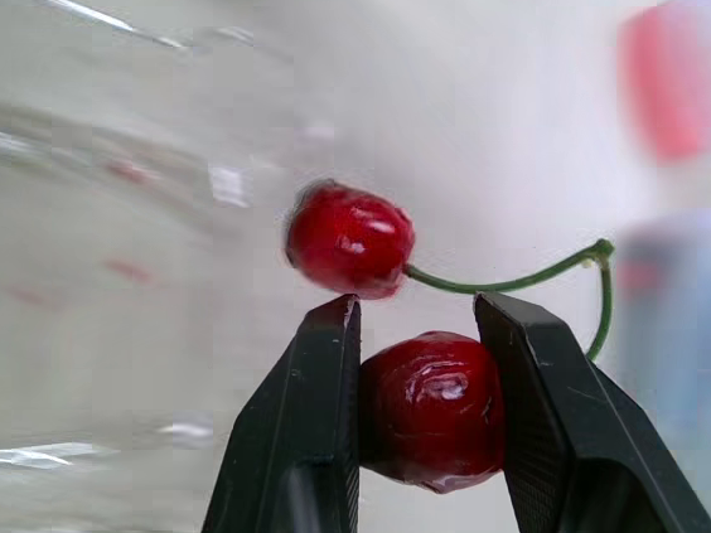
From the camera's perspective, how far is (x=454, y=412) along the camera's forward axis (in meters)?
0.075

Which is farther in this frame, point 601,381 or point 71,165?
point 71,165

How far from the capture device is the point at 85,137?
0.193 metres

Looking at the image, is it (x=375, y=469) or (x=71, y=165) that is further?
(x=71, y=165)

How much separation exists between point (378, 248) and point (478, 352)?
0.028m

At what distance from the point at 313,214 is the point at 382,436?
0.042 metres

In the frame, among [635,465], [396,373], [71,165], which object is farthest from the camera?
[71,165]

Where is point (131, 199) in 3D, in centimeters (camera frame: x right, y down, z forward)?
(-8.9, -2.7, 20.0)

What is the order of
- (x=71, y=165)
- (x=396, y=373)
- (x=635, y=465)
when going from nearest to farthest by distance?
(x=635, y=465) → (x=396, y=373) → (x=71, y=165)

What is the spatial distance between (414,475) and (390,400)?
0.51 inches

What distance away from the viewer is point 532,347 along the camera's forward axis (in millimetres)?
70

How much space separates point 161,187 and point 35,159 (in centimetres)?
4.4

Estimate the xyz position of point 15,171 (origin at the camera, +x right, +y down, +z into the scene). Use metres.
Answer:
(-0.120, -0.034, 0.179)

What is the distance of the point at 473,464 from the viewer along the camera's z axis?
76 millimetres

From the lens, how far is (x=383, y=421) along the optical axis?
0.253 feet

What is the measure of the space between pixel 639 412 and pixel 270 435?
0.047 meters

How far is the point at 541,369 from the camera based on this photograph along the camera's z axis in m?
0.066

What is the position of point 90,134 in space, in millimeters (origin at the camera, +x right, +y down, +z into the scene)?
(-102, -51, 194)

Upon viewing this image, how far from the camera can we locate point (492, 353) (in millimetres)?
83

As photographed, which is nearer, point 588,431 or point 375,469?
point 588,431

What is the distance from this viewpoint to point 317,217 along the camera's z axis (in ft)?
0.304

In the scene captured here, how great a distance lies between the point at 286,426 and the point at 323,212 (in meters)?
0.043

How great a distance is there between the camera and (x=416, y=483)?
7.9cm
